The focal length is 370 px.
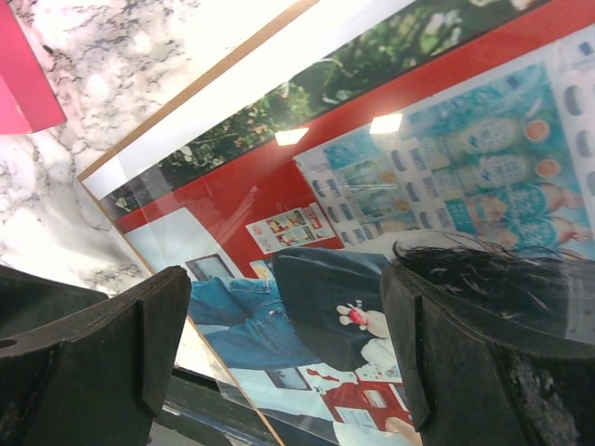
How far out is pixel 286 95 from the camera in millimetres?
126

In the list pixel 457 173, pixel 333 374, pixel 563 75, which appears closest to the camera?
pixel 563 75

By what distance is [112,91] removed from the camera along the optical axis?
0.553ft

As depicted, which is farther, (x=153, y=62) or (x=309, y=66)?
(x=153, y=62)

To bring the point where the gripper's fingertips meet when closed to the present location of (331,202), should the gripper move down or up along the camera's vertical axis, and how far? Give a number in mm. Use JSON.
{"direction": "up", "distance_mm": 28}

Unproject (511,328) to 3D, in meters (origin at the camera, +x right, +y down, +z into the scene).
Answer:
(0.048, 0.023, 0.081)

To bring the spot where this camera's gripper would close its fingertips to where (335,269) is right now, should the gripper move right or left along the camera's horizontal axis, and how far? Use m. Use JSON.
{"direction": "right", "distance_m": 0.021}

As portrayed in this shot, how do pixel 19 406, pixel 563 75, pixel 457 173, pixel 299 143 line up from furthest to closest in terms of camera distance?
pixel 299 143
pixel 457 173
pixel 563 75
pixel 19 406

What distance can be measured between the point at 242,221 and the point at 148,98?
6.9 cm

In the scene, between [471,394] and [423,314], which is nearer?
[471,394]

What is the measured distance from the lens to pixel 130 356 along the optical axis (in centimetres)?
9.8

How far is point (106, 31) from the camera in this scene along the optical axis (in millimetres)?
150

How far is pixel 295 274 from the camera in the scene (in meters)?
0.174

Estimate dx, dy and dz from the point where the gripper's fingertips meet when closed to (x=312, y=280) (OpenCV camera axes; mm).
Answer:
(12, 6, 22)

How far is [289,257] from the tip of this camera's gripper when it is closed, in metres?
0.021

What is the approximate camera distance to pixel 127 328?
96mm

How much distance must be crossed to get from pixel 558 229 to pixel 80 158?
9.14 inches

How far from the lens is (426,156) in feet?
0.377

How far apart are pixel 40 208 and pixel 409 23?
0.935 feet

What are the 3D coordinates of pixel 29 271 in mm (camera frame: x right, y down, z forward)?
(-270, 47, 359)

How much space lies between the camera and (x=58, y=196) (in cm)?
24.7

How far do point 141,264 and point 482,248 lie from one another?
21.1cm

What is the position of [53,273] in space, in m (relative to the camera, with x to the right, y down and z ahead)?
(-0.228, 0.045, 0.333)

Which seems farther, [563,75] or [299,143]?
[299,143]

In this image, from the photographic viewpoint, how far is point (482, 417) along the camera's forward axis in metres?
0.071
